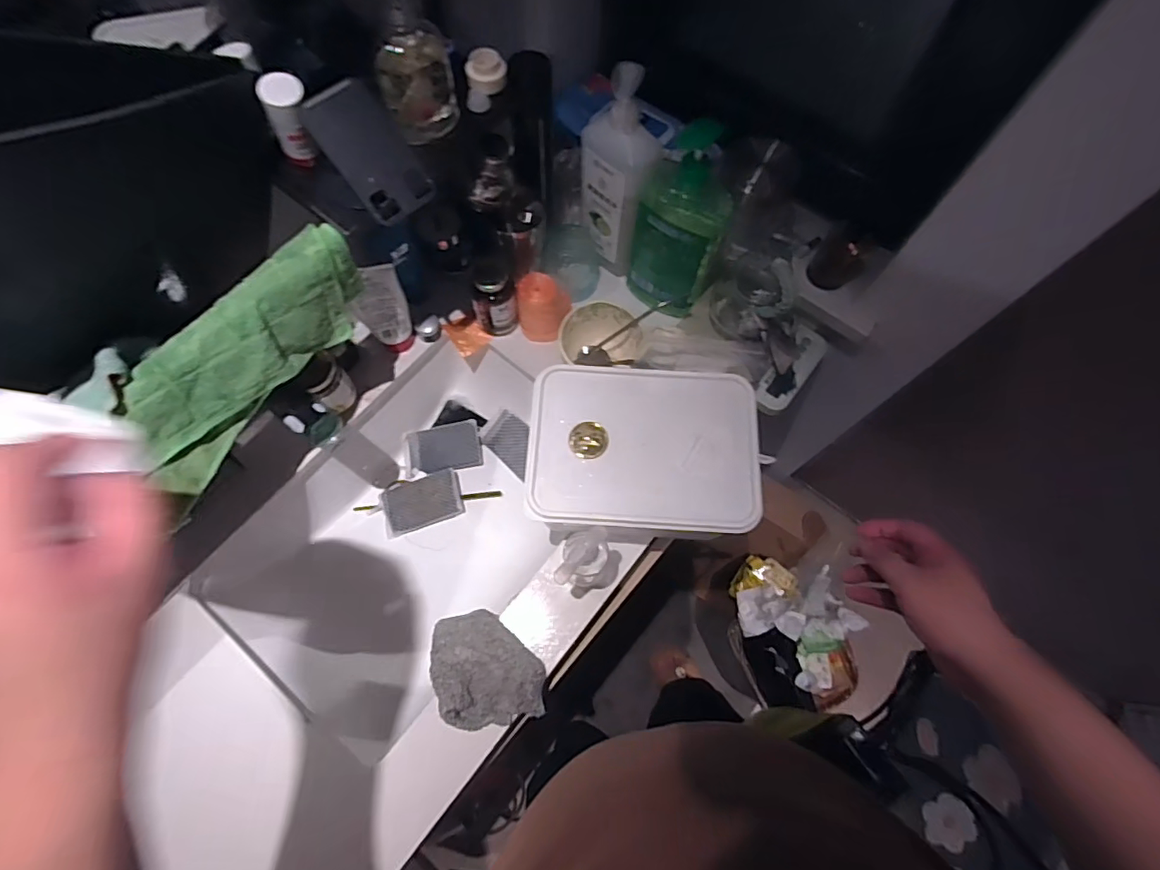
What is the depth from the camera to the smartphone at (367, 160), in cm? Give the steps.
Edges: (324, 90), (411, 214)
Physical size across the line of sight ≈ 13.9 cm
Apparent size = √((411 − 324)² + (214 − 90)²) = 151 px
Focal length ≈ 540 px
Distance from the camera = focal length × physical size ÷ apparent size = 540 × 13.9 ÷ 151 = 49.7 cm
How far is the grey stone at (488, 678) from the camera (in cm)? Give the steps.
Edges: (478, 609), (478, 731)
Physical size across the line of sight ≈ 14.2 cm
Apparent size = 731 − 609 = 122 px
Distance from the camera = focal length × physical size ÷ apparent size = 540 × 14.2 ÷ 122 = 62.9 cm
